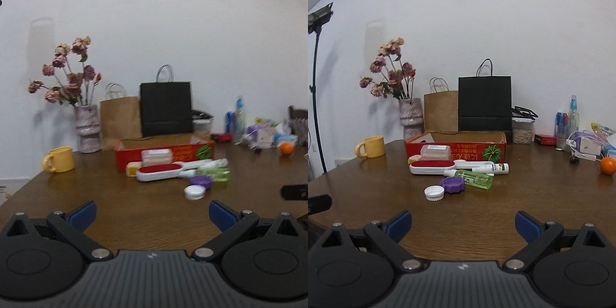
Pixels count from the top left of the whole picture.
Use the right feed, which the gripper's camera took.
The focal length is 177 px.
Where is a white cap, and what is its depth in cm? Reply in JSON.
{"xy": [434, 193], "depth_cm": 35.5}
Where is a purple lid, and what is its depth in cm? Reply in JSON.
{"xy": [452, 185], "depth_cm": 37.7}
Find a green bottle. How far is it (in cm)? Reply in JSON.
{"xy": [475, 178], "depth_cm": 39.5}
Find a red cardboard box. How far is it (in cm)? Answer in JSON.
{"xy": [456, 146], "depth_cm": 53.4}
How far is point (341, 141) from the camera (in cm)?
119.4
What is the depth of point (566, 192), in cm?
36.0
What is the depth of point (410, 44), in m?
0.82
